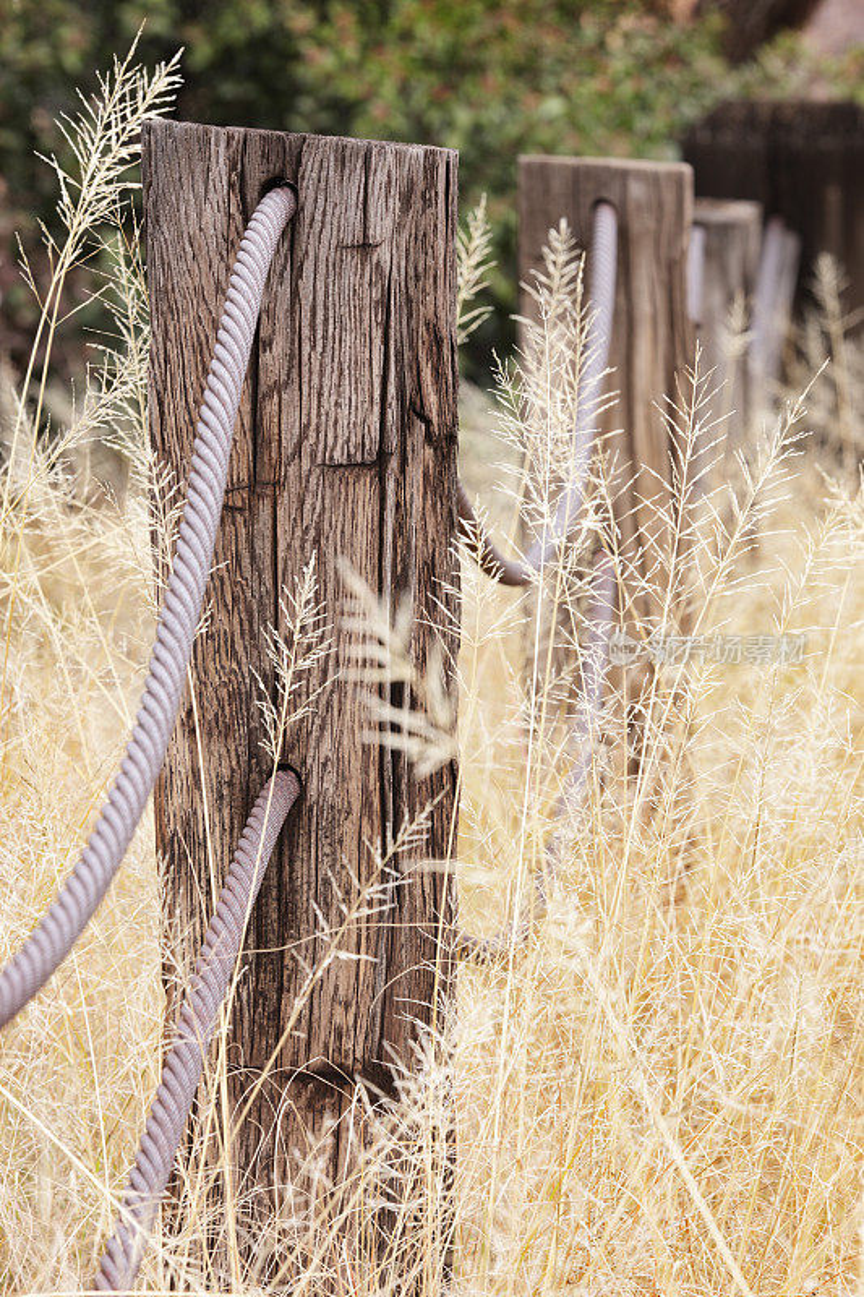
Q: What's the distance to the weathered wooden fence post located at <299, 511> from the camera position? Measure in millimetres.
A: That's 1326 millimetres.
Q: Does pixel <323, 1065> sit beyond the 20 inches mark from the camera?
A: Yes
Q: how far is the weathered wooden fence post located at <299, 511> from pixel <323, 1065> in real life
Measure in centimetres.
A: Close to 38.0 centimetres.
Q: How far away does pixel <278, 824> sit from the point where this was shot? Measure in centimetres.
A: Close to 133.8 centimetres.
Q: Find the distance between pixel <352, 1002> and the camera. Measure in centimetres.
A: Somewhere near 138.7 centimetres.
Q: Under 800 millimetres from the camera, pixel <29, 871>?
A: No
